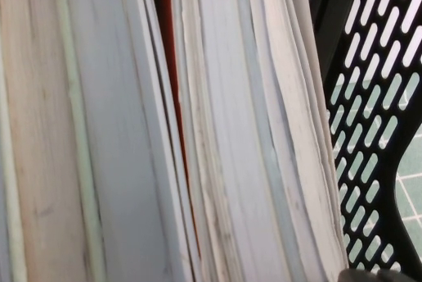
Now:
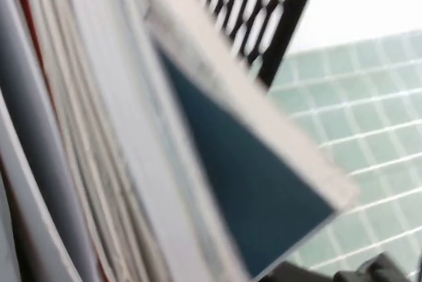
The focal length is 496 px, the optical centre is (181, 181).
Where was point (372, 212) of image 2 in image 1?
out of view
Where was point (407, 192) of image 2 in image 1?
out of view
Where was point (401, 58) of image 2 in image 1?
out of view
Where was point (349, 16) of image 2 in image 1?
out of view
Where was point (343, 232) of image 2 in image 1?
out of view
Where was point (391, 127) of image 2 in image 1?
out of view
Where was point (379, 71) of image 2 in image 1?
out of view
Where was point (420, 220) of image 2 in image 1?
out of view
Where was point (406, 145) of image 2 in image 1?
out of view
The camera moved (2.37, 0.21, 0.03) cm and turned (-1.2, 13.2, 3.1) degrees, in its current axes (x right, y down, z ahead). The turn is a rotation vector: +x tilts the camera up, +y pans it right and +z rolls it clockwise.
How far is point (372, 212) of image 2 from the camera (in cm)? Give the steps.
Match in image 1: out of view, so can't triangulate
Depth ≈ 58.3 cm
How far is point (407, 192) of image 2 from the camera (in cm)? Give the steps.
Match in image 1: out of view, so can't triangulate
Depth ≈ 61.7 cm
